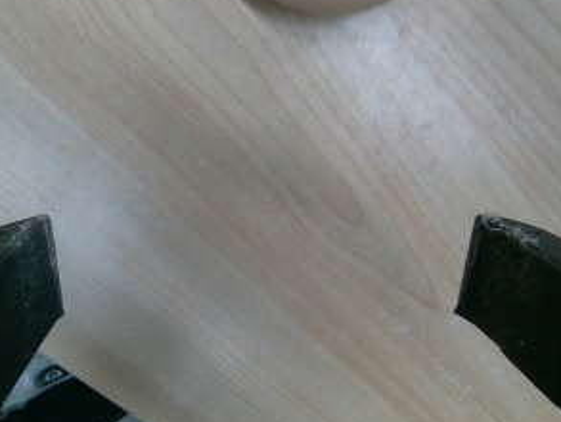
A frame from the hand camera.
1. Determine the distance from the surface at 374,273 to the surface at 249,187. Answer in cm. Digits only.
5.6
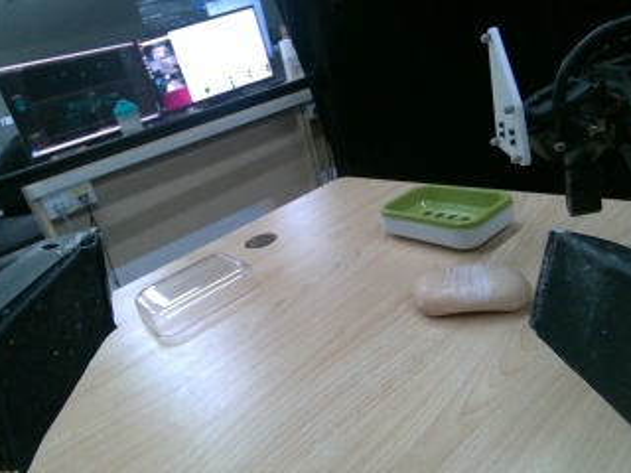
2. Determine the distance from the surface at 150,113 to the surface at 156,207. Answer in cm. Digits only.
46.7
